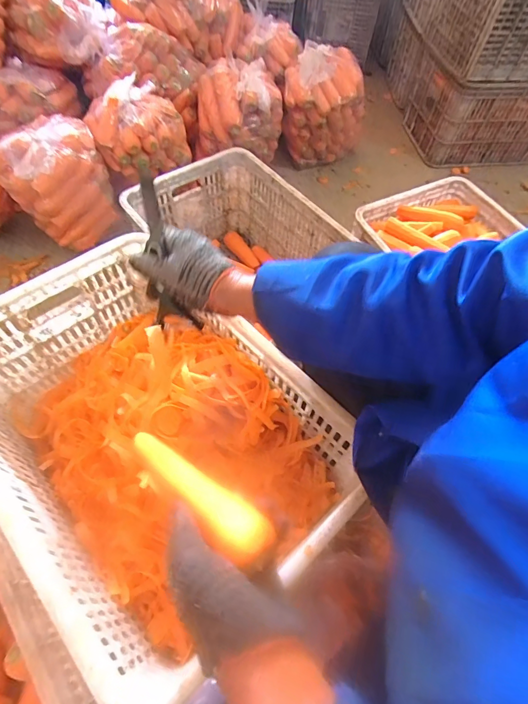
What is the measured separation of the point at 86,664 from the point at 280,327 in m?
0.398

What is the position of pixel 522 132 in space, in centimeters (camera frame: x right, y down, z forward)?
(94.0, -79.8, 137.8)

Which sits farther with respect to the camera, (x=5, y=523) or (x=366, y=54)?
(x=366, y=54)

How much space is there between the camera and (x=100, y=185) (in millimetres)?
1032

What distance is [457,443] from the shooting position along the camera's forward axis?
262 millimetres

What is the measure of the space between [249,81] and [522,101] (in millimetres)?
931

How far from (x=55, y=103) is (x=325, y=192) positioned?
2.891 ft

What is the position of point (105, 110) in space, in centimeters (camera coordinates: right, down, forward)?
(-42.7, -64.9, 102.0)

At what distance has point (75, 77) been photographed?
1163 mm

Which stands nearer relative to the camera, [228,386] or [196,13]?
[228,386]

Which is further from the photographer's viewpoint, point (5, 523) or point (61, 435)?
point (61, 435)

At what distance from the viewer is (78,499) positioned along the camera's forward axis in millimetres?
642

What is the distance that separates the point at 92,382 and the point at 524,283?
2.329 feet

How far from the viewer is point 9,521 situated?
0.462 meters

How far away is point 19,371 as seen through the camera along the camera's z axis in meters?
0.736

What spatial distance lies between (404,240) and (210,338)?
0.482m

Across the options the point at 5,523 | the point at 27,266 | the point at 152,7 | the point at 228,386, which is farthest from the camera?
the point at 152,7

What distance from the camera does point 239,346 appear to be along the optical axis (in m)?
0.654

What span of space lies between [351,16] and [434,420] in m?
2.185

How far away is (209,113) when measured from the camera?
115.1 centimetres

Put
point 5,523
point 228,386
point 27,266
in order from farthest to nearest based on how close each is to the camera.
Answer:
point 27,266
point 228,386
point 5,523

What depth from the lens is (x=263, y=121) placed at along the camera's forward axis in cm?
116.5

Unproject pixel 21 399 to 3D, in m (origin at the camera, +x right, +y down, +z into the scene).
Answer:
(-0.506, 0.099, 0.794)
